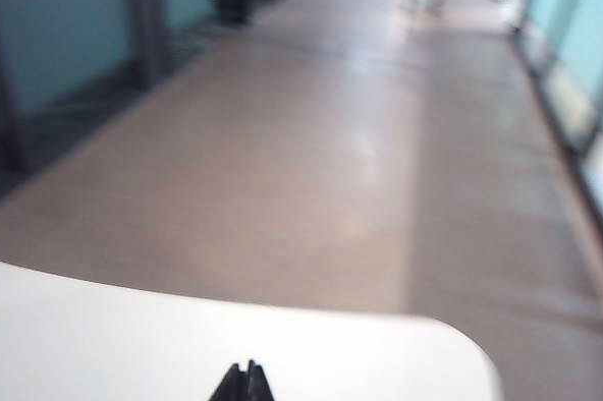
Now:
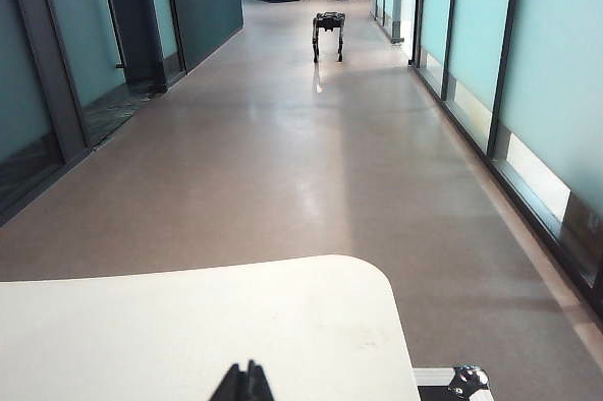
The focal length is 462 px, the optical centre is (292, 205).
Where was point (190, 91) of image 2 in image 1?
[273, 26]
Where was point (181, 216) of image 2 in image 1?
[247, 163]
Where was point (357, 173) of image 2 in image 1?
[429, 147]
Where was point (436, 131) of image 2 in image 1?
[523, 114]
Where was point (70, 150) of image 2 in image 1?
[152, 76]
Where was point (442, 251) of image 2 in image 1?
[503, 250]
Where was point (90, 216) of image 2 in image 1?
[162, 147]
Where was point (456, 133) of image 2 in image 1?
[545, 120]
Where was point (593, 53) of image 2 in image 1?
out of view
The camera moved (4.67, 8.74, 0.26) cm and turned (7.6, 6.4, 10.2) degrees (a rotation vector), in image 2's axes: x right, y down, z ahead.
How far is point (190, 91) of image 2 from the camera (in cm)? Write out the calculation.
Same point in image 1: (273, 26)
Lens distortion: small
Without the rotation = (273, 26) rotated by (-7.6, -6.4, -10.2) degrees = (197, 102)
Shift in y = 102 - 91 = 11 px
Pixels from centre = 102 - 205 = -103 px
Depth = (focal length * move down - pixels from centre * move ahead) / shift = (462 * 8.74 - (-103) * 0.26) / 11 = (4037.88 - (-26.78)) / 11 = 4064.66 / 11 = 369.5 cm
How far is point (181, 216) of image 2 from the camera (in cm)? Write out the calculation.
Same point in image 1: (247, 163)
Lens distortion: small
Without the rotation = (247, 163) rotated by (-7.6, -6.4, -10.2) degrees = (193, 237)
Shift in y = 237 - 216 = 21 px
Pixels from centre = 237 - 205 = 32 px
Depth = (focal length * move down - pixels from centre * move ahead) / shift = (462 * 8.74 - 32 * 0.26) / 21 = (4037.88 - 8.32) / 21 = 4029.56 / 21 = 191.9 cm
